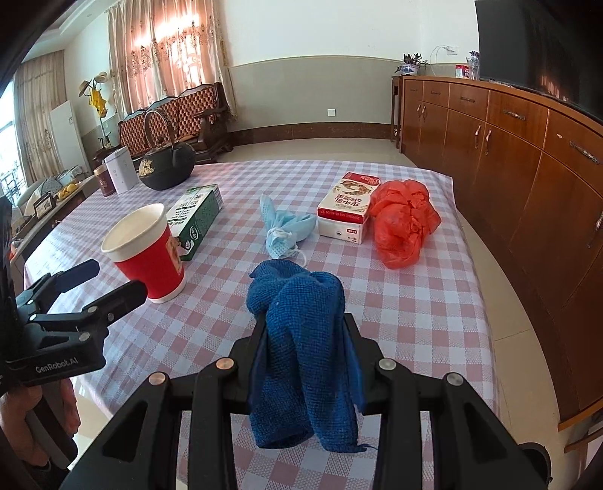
distance from camera to the spot at pixel <437, 355>, in m?
Approximately 0.140 metres.

Work out how far the spot at pixel <208, 245> is from the camera's viewpoint. I need it in m.
Approximately 0.265 metres.

Give me the range from the camera to the spot at pixel <453, 368>. I need it in m.
Approximately 0.130 metres.

Please report the distance between the lens and the spot at pixel <378, 134>. I need it in m.
Approximately 2.241 metres.

0.091 metres — is the spot at pixel <365, 292> closer than that to the camera?
Nope.

For the spot at pixel <429, 437> and the spot at pixel <123, 377>, whose distance to the camera is larger?
The spot at pixel <123, 377>.

From the spot at pixel <378, 134>, how far is the spot at pixel <208, 245>, in m?
Approximately 2.600 metres.

